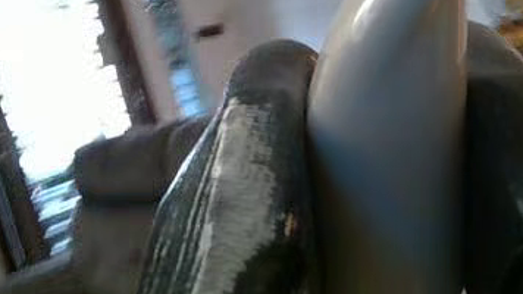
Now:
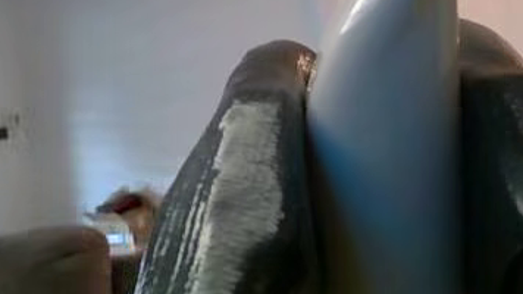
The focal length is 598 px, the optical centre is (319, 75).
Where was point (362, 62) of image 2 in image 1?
moved
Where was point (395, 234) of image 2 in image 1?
moved
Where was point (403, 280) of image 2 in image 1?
moved
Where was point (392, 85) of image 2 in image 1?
moved
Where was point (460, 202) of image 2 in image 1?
on the gripper
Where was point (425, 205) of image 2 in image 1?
on the gripper
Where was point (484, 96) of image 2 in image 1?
on the gripper
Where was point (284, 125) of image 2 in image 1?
on the gripper
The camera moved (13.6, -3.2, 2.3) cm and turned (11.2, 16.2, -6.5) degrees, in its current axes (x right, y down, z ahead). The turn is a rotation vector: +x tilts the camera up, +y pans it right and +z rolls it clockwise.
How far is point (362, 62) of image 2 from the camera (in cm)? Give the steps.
Match in image 1: it moved, so can't triangulate
Depth by eye ~ 6.5 cm
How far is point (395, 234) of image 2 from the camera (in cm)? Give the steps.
Match in image 1: it moved, so can't triangulate
Depth by eye ~ 6.9 cm
